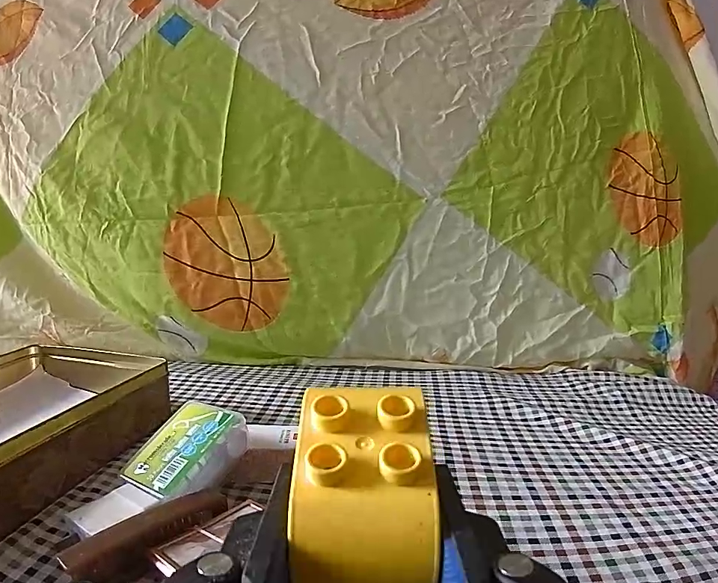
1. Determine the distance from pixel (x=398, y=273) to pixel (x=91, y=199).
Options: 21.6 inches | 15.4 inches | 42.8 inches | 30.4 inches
15.4 inches
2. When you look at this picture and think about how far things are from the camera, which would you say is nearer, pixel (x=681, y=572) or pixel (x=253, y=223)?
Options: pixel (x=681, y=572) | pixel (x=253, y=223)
pixel (x=681, y=572)
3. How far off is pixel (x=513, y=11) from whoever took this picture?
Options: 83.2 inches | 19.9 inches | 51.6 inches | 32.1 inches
19.9 inches
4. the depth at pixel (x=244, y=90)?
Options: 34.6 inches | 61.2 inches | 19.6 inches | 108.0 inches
19.6 inches
